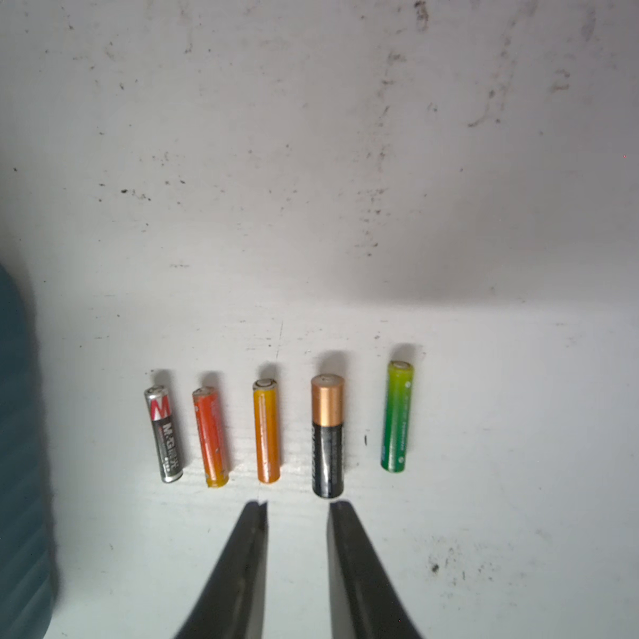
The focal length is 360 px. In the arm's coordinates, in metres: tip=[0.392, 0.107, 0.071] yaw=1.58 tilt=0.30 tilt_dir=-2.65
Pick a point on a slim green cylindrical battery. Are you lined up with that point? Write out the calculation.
Slim green cylindrical battery: at (400, 369)
Going straight down, the gripper lands at: (308, 422)
Offset right in the image ≈ 0.035 m
Offset up in the image ≈ 0.022 m
Image right, in the arm's axes = (cos(yaw), sin(yaw)) = (cos(1.58), sin(1.58)) = (-0.009, 1.000)
Image up, in the arm's axes = (-sin(yaw), cos(yaw)) = (-1.000, -0.009)
Move = offset right × image right + offset up × image up = 0.035 × (-0.009, 1.000) + 0.022 × (-1.000, -0.009) = (-0.022, 0.035) m
Goal = tip + move = (0.392, 0.107) + (-0.022, 0.035) = (0.370, 0.142) m
Length of the move = √((-0.022)² + 0.035²) = 0.041 m
Lined up (within 0.02 m)? 0.041 ≥ 0.02, so no
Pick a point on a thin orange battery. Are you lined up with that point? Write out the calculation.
Thin orange battery: at (204, 395)
Going straight down, the gripper lands at: (308, 422)
Offset right in the image ≈ -0.045 m
Offset up in the image ≈ 0.006 m
Image right, in the arm's axes = (cos(yaw), sin(yaw)) = (cos(1.58), sin(1.58)) = (-0.009, 1.000)
Image up, in the arm's axes = (-sin(yaw), cos(yaw)) = (-1.000, -0.009)
Move = offset right × image right + offset up × image up = -0.045 × (-0.009, 1.000) + 0.006 × (-1.000, -0.009) = (-0.006, -0.045) m
Goal = tip + move = (0.392, 0.107) + (-0.006, -0.045) = (0.386, 0.062) m
Length of the move = √((-0.006)² + (-0.045)²) = 0.045 m
Lined up (within 0.02 m)? 0.045 ≥ 0.02, so no
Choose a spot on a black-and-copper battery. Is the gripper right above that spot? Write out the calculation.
Black-and-copper battery: at (328, 384)
Going straight down, the gripper lands at: (308, 422)
Offset right in the image ≈ 0.008 m
Offset up in the image ≈ 0.016 m
Image right, in the arm's axes = (cos(yaw), sin(yaw)) = (cos(1.58), sin(1.58)) = (-0.009, 1.000)
Image up, in the arm's axes = (-sin(yaw), cos(yaw)) = (-1.000, -0.009)
Move = offset right × image right + offset up × image up = 0.008 × (-0.009, 1.000) + 0.016 × (-1.000, -0.009) = (-0.016, 0.008) m
Goal = tip + move = (0.392, 0.107) + (-0.016, 0.008) = (0.376, 0.115) m
Length of the move = √((-0.016)² + 0.008²) = 0.018 m
Lined up (within 0.02 m)? 0.018 < 0.02, so yes
